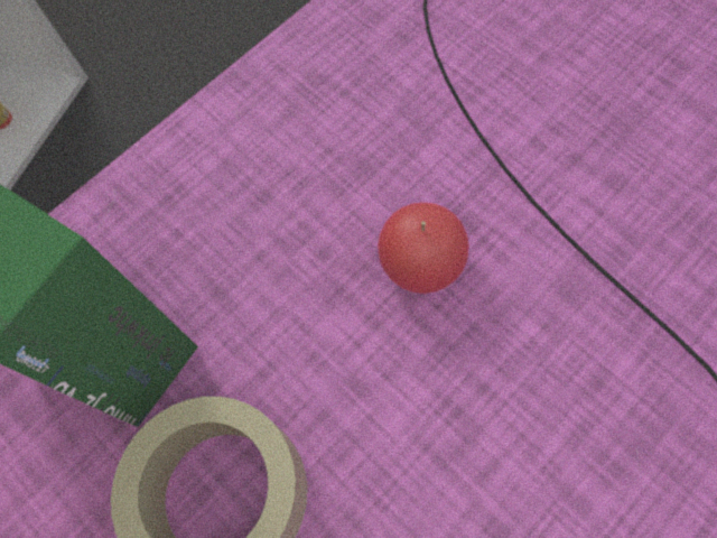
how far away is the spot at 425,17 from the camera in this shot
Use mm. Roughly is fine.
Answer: 586mm
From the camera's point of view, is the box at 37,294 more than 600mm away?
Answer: No
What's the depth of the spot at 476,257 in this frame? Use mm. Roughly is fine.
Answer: 505mm
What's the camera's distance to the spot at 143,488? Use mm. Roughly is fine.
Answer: 425mm
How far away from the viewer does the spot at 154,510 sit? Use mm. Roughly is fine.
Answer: 436mm
